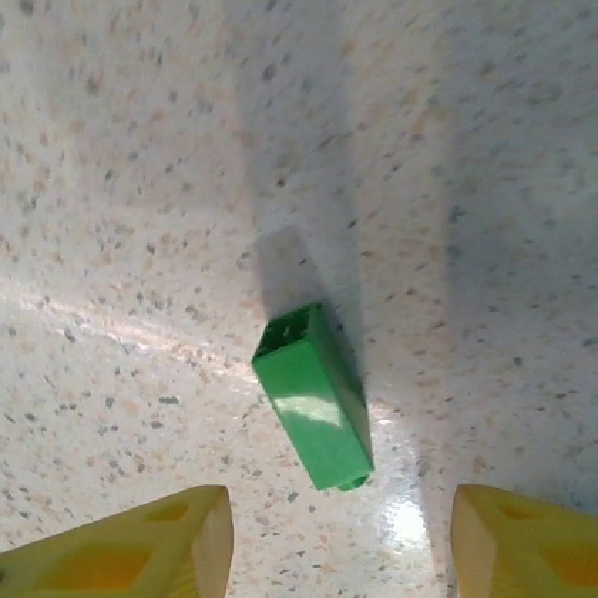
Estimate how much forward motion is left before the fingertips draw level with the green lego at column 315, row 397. 4.1 cm.
